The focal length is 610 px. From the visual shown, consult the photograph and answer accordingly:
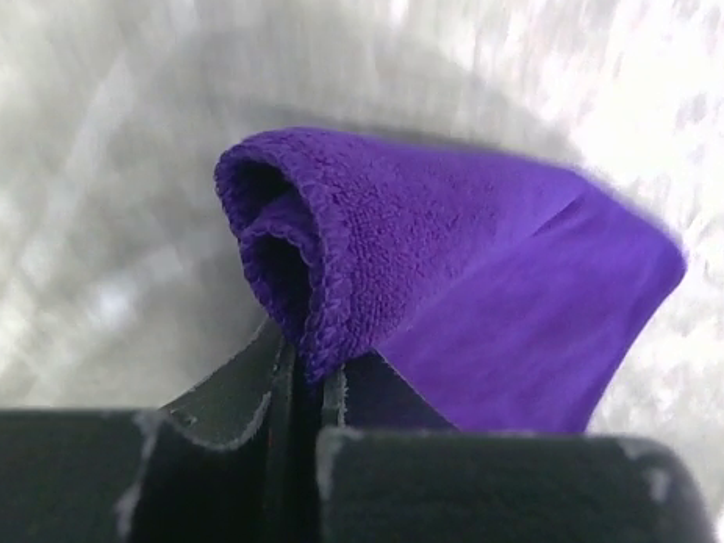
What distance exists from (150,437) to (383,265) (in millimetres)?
87

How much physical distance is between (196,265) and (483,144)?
0.125 metres

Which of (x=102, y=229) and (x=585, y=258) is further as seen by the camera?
(x=585, y=258)

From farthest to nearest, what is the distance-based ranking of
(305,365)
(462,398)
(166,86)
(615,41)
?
1. (462,398)
2. (615,41)
3. (166,86)
4. (305,365)

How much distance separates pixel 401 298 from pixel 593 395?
26.3 cm

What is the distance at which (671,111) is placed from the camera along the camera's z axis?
29.6 cm

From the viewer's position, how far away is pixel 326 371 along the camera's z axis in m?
0.097

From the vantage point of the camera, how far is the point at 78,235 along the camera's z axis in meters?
0.190

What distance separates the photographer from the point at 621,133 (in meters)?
0.286

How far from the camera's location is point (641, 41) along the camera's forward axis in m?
0.268

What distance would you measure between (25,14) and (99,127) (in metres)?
0.036

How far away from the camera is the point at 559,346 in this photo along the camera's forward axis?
1.034ft

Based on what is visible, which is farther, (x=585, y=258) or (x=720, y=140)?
(x=720, y=140)

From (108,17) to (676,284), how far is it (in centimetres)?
32.2

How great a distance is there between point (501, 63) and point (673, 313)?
8.43 inches

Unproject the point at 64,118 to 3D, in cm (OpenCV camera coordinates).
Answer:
(-8.7, -4.5, 17.4)

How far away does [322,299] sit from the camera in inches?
4.14

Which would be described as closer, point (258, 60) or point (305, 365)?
point (305, 365)

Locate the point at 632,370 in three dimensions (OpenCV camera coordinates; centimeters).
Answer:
(16.2, 5.9, 37.2)

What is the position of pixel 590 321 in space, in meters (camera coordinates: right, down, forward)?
(0.118, 0.026, 0.320)

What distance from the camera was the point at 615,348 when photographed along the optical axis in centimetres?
34.2

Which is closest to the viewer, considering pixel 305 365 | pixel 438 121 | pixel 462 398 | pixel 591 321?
pixel 305 365

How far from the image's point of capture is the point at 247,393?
0.284 feet
